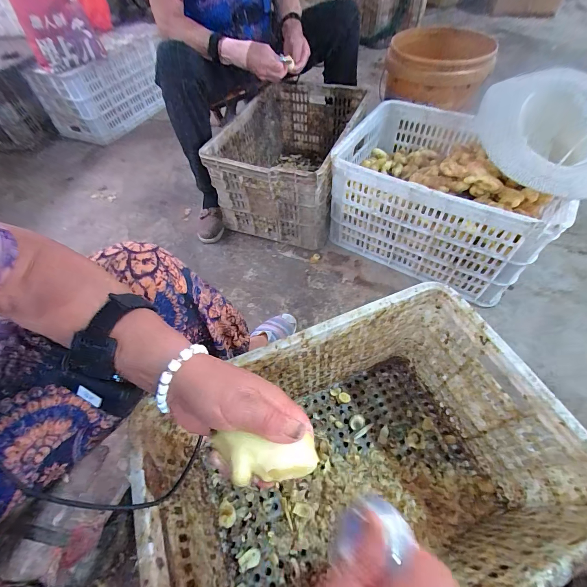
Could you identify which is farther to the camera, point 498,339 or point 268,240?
point 268,240

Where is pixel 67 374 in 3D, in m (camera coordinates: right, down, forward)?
(-0.215, 0.077, 0.290)

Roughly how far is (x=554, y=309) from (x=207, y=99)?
1.047 m

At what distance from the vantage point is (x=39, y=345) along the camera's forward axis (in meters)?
0.320

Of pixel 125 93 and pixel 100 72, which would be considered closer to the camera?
pixel 100 72

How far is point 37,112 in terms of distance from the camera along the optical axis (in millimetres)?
1355

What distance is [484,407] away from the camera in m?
0.508

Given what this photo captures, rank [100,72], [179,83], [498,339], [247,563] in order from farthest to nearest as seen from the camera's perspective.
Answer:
[100,72] > [179,83] > [247,563] > [498,339]

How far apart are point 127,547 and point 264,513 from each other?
0.252m

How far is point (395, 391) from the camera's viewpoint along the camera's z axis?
67.8 centimetres

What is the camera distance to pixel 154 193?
1133mm

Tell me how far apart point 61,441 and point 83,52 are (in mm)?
1443

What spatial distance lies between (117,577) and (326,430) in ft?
1.444

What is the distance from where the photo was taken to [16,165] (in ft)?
4.291

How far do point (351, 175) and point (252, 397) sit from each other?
647 millimetres

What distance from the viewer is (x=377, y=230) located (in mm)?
829

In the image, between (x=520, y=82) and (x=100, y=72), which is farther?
(x=100, y=72)

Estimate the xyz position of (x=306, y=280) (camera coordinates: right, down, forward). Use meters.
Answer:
(0.038, -0.037, 0.886)

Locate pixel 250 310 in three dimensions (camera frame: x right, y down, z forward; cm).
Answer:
(-11.8, 4.6, 83.5)

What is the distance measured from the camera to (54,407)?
0.345m

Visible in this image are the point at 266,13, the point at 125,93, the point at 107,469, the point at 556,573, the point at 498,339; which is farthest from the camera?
the point at 125,93

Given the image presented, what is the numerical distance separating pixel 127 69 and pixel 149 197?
27.32 inches

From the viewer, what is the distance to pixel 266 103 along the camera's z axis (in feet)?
3.299
